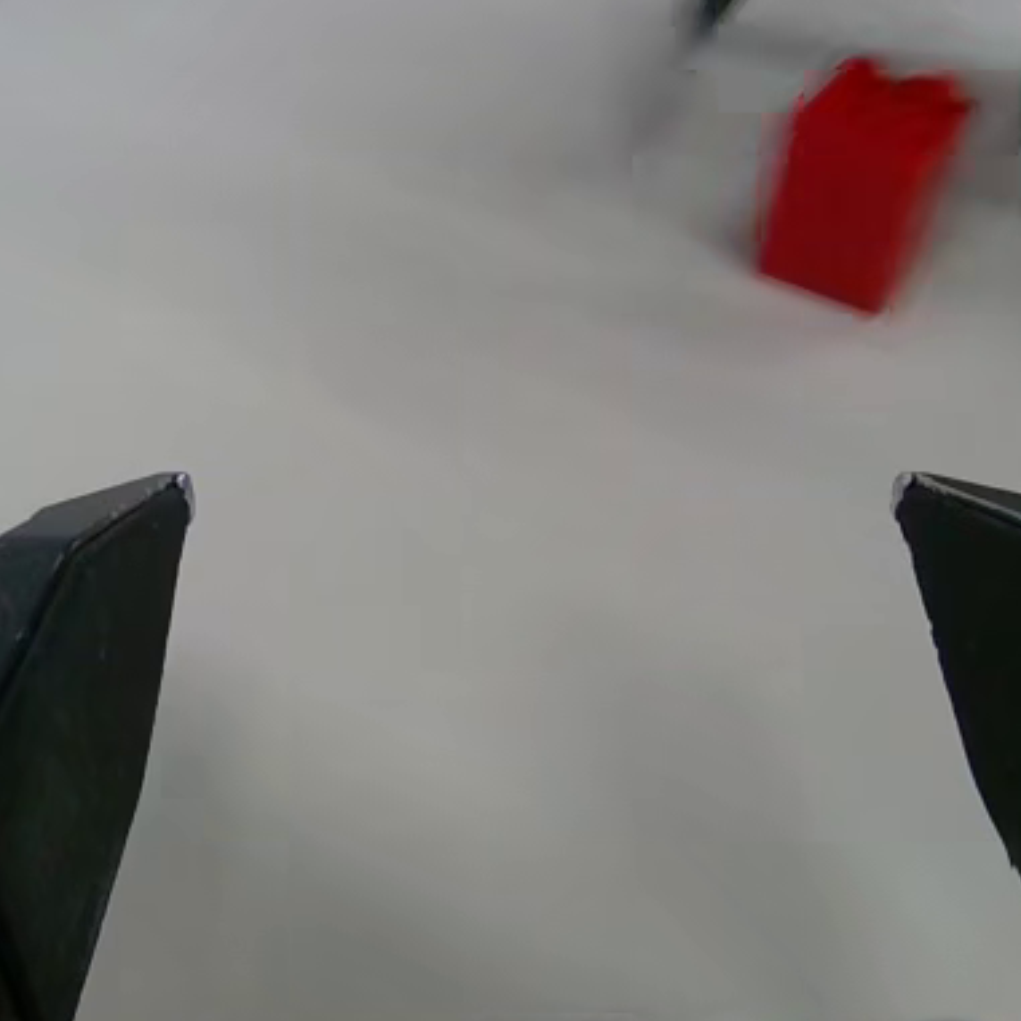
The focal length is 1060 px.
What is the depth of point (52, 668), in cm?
6.9
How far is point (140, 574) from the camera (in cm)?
8.7
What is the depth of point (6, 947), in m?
0.063
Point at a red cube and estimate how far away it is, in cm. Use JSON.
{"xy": [874, 140], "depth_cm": 20.4}
